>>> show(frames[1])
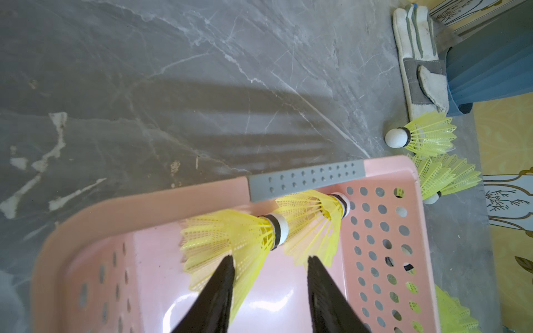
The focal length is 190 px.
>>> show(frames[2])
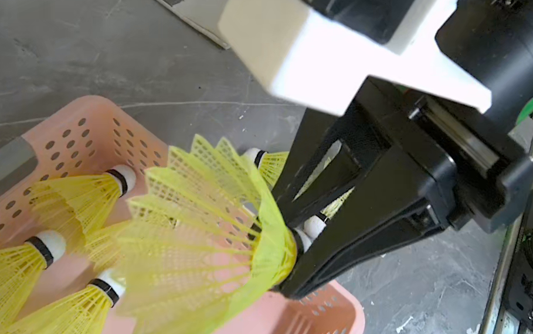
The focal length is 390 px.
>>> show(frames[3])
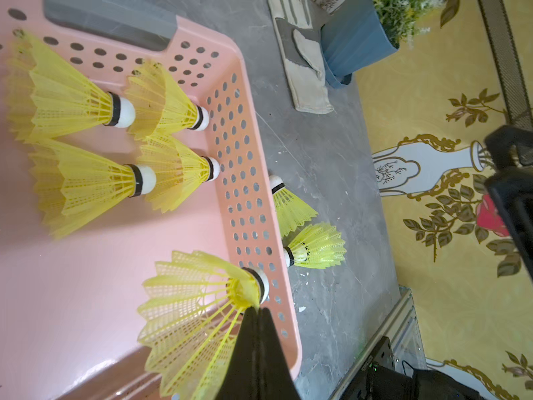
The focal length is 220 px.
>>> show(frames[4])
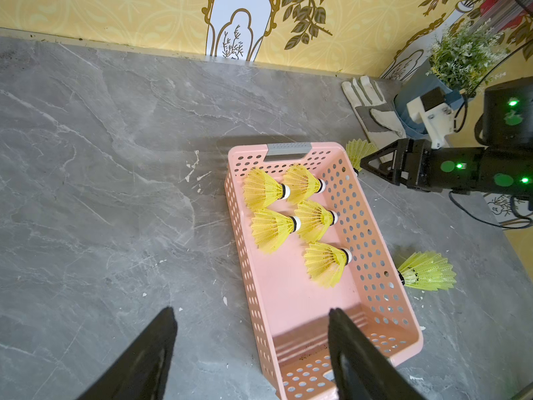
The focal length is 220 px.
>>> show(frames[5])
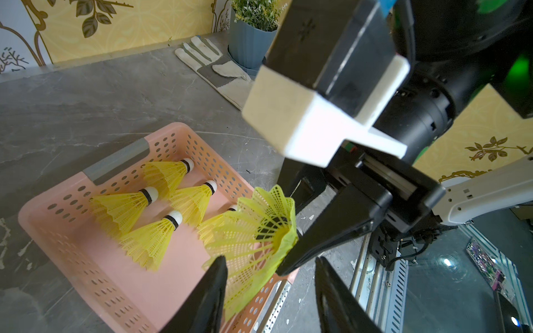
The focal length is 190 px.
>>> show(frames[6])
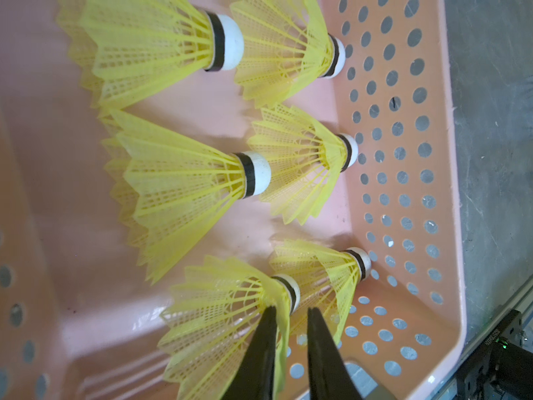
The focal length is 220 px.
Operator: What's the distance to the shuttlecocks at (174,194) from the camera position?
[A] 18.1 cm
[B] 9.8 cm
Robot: B
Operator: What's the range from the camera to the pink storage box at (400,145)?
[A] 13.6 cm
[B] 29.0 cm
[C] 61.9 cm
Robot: A
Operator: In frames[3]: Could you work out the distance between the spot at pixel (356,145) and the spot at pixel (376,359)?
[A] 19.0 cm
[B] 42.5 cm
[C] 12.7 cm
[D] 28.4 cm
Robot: B
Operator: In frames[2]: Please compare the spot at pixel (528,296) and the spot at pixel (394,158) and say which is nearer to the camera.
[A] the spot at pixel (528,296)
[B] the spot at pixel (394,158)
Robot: B
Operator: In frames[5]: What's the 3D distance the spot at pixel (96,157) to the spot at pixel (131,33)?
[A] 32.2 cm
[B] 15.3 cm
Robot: A
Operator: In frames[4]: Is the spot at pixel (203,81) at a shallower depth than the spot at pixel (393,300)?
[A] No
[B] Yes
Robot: A
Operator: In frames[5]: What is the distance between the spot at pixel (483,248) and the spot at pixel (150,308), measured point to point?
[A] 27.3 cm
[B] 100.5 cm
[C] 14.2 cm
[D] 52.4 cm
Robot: B
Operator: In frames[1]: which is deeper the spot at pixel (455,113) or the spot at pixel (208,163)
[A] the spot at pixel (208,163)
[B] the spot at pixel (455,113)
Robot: B
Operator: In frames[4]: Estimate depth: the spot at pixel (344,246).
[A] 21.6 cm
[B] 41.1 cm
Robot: B
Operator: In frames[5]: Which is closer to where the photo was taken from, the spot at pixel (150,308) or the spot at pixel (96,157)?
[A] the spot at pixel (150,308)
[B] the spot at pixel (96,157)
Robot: A
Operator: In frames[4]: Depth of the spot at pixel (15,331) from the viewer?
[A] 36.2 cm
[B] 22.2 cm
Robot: B
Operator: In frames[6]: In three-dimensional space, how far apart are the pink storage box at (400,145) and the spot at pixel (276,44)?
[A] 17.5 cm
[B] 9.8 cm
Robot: B
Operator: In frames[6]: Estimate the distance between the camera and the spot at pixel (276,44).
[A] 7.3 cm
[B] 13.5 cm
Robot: B
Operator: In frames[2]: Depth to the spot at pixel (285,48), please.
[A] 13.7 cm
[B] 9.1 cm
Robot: B
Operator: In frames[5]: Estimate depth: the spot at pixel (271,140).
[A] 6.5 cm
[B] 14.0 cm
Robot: A
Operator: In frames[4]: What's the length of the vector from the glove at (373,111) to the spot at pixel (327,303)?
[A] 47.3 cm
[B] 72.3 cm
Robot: A
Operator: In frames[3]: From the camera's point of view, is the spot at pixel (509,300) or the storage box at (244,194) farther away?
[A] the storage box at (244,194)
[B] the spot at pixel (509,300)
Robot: B
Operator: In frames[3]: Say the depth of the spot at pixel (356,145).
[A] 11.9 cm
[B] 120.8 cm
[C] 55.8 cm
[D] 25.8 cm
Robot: C
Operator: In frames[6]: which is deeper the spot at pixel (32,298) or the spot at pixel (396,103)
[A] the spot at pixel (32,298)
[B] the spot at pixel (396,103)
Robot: B
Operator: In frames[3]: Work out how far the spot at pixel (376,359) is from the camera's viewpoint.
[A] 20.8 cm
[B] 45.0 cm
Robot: B
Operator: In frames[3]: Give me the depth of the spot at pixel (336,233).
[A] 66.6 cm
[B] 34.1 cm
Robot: B
